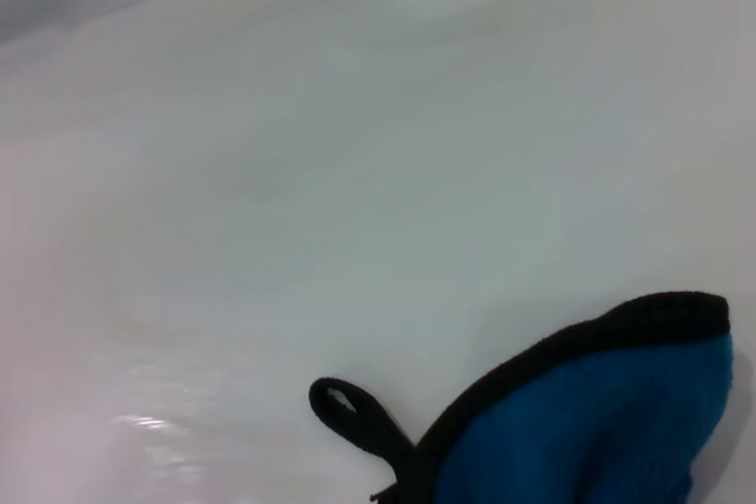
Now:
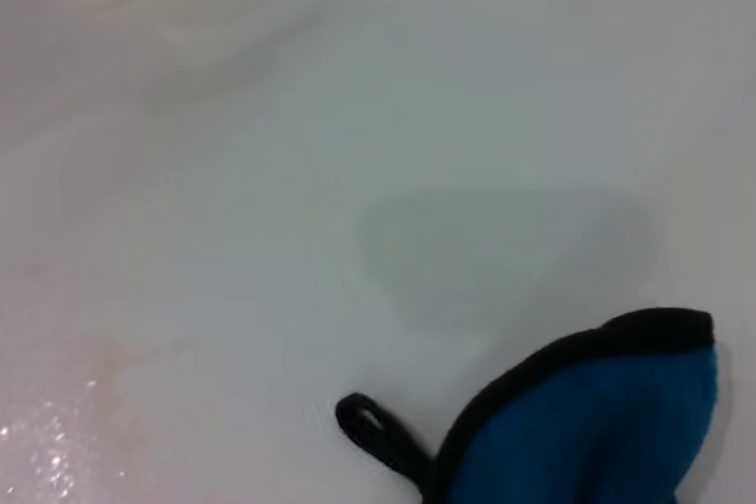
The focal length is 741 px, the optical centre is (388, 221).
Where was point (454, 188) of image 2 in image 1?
out of view
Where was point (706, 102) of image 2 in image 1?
out of view
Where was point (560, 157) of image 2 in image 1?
out of view
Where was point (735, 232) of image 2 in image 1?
out of view
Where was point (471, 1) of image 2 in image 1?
out of view
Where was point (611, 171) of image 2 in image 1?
out of view
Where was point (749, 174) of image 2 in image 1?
out of view
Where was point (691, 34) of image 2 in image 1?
out of view
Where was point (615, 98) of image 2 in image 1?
out of view
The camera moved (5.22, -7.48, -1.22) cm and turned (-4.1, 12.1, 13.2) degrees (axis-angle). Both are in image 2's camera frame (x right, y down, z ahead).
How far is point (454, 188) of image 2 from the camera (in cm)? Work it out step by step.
In image 1: out of view, so can't triangulate
Estimated depth ≈ 30.0 cm
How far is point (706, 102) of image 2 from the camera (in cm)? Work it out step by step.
In image 1: out of view, so can't triangulate
Estimated depth ≈ 29.9 cm
